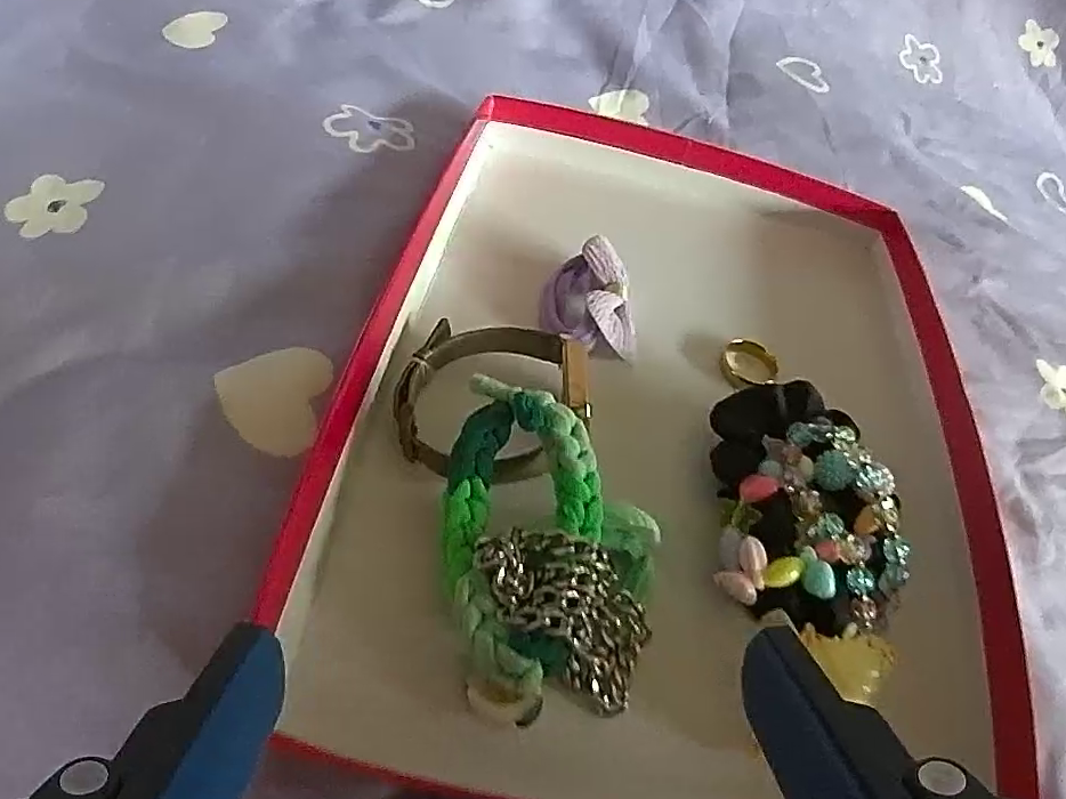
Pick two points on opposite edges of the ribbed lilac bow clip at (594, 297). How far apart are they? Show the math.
Real size ≈ 3.1 cm
Endpoints: (542, 297), (627, 297)
Size in the image = 627 − 542 = 85 px
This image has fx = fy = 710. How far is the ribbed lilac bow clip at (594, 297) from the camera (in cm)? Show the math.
Depth = focal length × real size ÷ size in the image = 710 × 3.1 ÷ 85 = 25.9 cm
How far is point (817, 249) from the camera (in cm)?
30.6
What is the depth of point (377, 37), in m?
0.337
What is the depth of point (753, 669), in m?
0.101
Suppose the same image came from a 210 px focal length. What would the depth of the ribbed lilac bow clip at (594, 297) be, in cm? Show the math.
Depth = focal length × real size ÷ size in the image = 210 × 3.1 ÷ 85 = 7.7 cm
